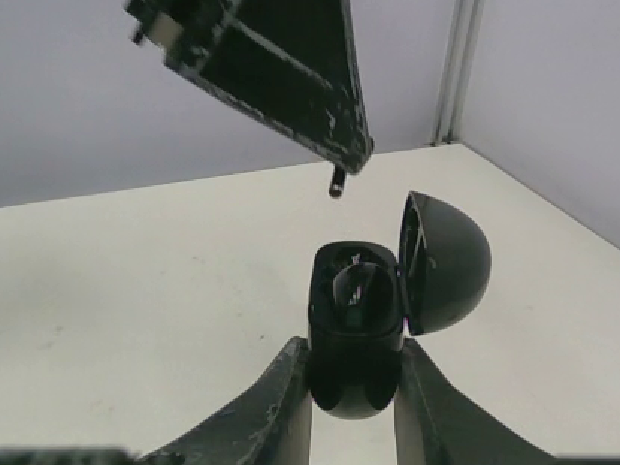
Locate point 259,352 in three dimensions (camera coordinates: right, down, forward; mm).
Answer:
(-41, 97, 470)

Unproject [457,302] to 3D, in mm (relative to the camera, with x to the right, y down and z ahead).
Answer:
(30, 14, 114)

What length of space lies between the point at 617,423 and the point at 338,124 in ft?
1.149

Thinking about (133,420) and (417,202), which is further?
(133,420)

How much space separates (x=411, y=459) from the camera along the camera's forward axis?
0.329 feet

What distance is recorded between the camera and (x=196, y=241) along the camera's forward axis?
60.4 cm

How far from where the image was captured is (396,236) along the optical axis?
633 millimetres

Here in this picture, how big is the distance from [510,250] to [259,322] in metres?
0.295

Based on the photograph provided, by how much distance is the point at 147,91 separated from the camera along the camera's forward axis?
2.400 feet

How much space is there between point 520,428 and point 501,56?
21.95 inches

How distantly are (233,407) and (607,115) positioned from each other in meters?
0.682

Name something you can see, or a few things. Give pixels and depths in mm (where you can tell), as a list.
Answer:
- earbud [336,186]
- black charging case [359,311]: 115 mm

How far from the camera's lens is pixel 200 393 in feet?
1.413

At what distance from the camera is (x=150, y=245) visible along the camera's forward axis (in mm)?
594

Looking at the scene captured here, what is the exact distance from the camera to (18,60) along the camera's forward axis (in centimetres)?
66.1

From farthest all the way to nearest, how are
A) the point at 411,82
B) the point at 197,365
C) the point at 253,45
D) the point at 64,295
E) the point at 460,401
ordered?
the point at 411,82 > the point at 64,295 > the point at 197,365 > the point at 253,45 > the point at 460,401

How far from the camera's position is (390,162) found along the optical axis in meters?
0.796

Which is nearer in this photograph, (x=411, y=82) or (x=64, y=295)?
(x=64, y=295)
